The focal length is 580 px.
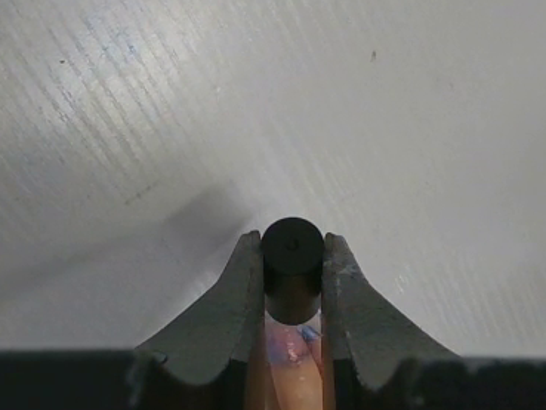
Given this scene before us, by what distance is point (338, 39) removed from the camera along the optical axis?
0.17 metres

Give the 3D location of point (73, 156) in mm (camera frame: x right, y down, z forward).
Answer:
(-49, -12, 144)

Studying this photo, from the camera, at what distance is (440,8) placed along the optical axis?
193 mm

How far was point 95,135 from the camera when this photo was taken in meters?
0.15

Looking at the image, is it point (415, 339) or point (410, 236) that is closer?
point (415, 339)

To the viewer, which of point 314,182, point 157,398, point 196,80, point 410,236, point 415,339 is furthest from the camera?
point 410,236

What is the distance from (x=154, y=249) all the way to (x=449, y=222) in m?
0.11

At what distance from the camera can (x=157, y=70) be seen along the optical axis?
0.494 ft

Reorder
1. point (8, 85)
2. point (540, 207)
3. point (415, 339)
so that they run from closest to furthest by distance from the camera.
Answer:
point (415, 339) → point (8, 85) → point (540, 207)

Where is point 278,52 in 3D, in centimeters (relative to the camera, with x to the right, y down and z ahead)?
(0.2, -4.4, 16.6)

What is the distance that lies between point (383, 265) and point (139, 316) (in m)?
0.08

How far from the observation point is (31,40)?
13.6cm

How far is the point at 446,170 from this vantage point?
0.21 meters

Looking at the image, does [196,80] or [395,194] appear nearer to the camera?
[196,80]

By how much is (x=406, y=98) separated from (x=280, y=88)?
0.159 ft

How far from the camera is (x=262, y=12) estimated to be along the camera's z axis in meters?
0.16

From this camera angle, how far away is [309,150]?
177 millimetres

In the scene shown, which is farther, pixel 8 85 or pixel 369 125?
pixel 369 125

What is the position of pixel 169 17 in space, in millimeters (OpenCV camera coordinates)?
(-27, -49, 150)

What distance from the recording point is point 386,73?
186 mm

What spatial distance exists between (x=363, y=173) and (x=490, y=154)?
0.06 meters

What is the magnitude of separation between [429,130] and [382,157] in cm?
2.3

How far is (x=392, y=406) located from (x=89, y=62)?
12.3 cm
